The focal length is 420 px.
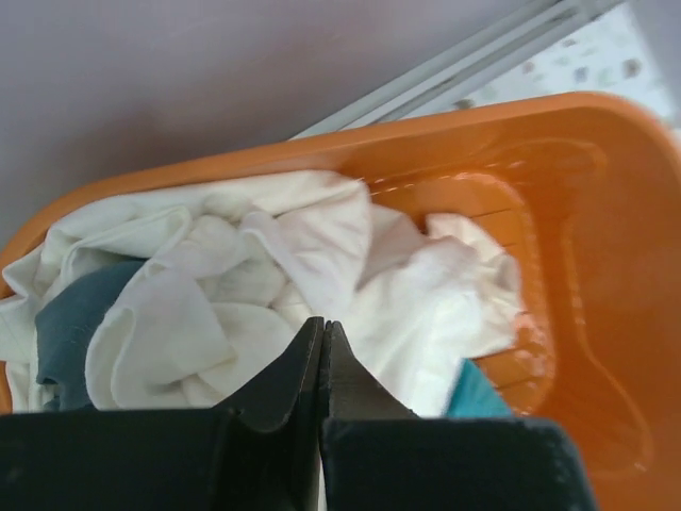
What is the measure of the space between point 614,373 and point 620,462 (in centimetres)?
6.4

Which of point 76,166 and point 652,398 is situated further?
point 652,398

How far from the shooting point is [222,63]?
0.196m

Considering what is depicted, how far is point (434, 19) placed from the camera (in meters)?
0.308

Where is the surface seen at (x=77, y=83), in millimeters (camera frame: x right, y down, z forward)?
(-99, -64, 151)

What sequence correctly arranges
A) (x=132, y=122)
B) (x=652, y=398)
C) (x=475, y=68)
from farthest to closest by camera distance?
(x=475, y=68) → (x=652, y=398) → (x=132, y=122)

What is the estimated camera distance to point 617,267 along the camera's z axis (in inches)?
11.68

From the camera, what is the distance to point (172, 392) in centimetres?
18.1

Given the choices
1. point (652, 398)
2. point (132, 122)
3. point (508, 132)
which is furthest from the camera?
point (652, 398)

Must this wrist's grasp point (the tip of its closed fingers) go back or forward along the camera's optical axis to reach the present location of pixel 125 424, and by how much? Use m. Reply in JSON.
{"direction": "back", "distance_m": 0.115}

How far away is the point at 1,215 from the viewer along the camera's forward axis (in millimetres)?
214

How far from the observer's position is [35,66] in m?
0.134

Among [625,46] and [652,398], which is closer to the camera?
[652,398]

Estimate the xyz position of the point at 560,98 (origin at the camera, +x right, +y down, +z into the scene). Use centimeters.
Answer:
(11.3, -8.5, 21.8)

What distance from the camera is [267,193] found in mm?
215

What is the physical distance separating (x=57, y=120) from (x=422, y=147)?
0.178 metres

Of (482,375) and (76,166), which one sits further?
(482,375)

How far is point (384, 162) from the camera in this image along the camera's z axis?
26.0 centimetres

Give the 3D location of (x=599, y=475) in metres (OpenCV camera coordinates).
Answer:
(0.184, 0.157, 0.298)

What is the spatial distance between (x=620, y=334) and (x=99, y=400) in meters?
0.335

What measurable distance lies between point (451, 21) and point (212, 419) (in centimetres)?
37.6

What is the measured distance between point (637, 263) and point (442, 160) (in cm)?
15.0

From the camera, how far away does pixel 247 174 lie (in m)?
0.207

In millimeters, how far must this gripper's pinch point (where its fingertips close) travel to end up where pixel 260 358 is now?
50

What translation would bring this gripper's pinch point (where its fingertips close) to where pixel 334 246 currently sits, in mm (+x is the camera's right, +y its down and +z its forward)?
(2, -31, 57)

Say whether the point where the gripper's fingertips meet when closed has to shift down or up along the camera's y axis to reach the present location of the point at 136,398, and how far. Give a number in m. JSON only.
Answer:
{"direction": "down", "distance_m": 0.031}

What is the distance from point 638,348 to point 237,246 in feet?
0.952
